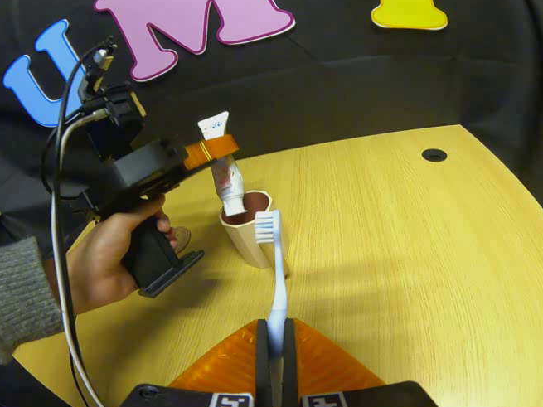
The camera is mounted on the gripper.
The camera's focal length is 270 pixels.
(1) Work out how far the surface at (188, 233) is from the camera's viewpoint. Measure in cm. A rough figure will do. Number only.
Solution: 52
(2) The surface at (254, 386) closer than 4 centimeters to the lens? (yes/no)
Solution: no
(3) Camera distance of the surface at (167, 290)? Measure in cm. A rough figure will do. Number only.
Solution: 40
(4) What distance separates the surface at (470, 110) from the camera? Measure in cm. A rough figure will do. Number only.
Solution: 49
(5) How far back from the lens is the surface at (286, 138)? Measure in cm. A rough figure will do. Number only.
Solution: 63
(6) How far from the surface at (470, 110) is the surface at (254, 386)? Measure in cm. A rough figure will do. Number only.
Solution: 74
